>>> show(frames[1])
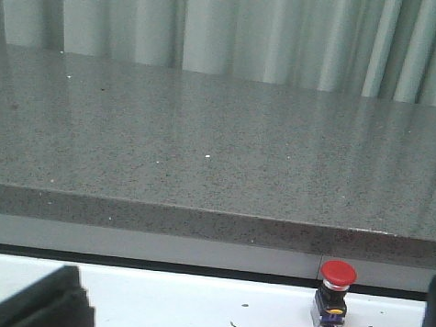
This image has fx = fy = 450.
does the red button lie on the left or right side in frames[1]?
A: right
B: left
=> A
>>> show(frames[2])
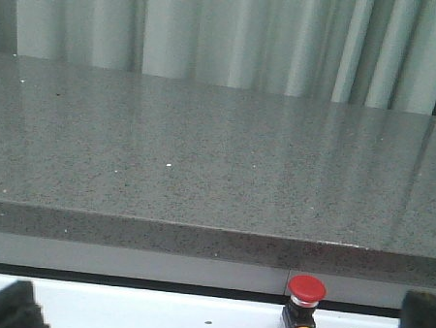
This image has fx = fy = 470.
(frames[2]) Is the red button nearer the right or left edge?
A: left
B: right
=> B
